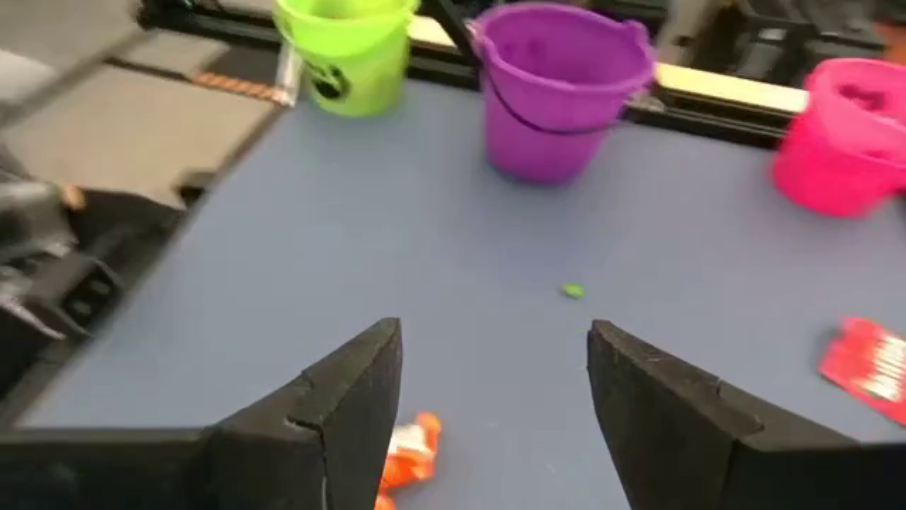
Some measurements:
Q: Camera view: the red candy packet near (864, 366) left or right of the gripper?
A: right
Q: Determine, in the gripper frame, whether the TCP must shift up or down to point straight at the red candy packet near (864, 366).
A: down
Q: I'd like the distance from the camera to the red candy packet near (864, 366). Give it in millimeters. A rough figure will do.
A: 365
